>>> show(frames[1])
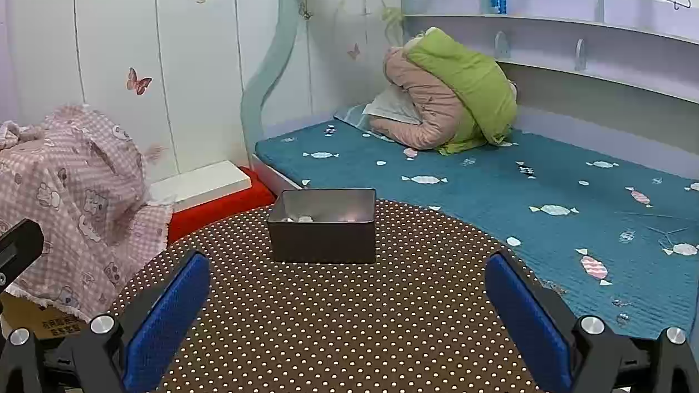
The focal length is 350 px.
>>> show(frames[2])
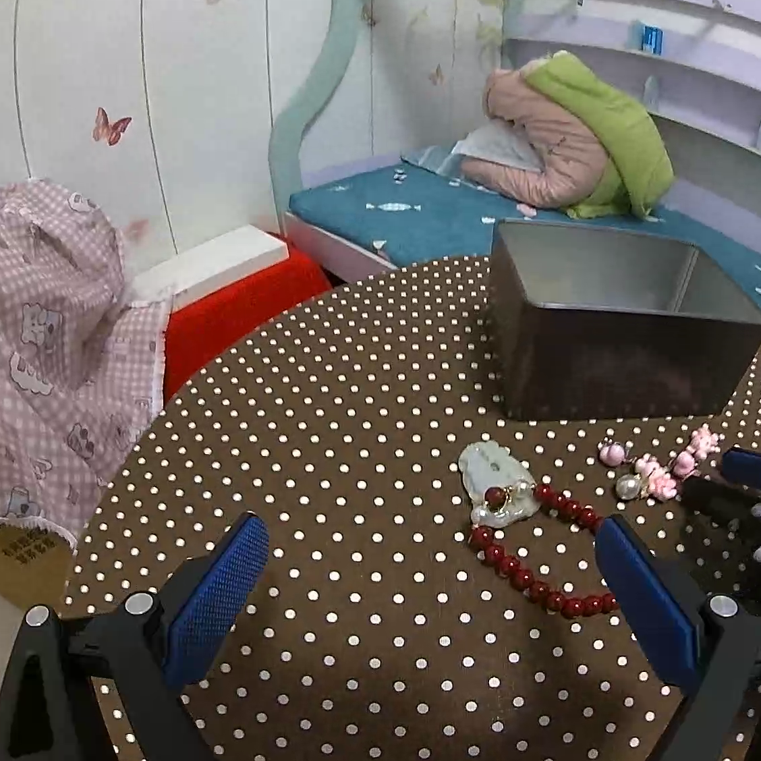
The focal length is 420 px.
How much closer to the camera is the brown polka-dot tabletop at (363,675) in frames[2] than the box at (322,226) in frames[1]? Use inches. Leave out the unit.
12.3
